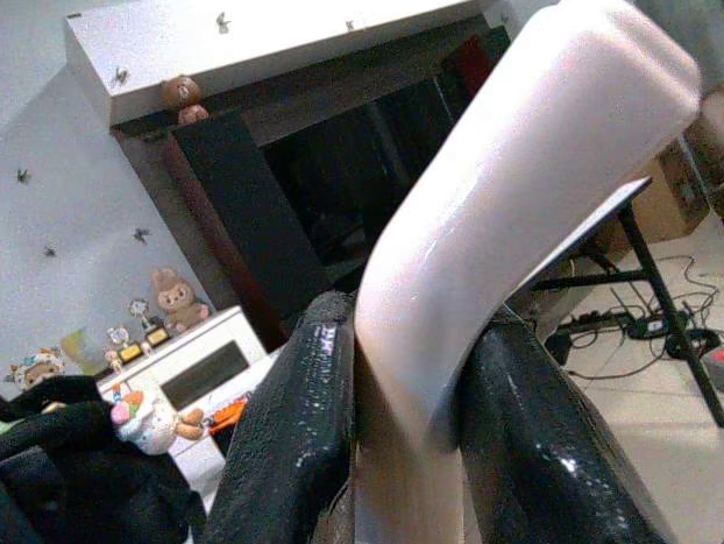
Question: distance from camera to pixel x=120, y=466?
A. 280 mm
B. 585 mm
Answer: B

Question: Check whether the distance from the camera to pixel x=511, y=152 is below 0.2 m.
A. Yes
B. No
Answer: A

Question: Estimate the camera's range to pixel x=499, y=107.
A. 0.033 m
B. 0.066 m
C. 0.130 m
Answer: B

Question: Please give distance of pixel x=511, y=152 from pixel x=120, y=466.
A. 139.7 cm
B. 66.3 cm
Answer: B

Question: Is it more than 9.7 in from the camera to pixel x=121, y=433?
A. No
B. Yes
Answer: B

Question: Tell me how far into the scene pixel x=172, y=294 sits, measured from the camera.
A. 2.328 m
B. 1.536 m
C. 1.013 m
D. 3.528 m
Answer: B

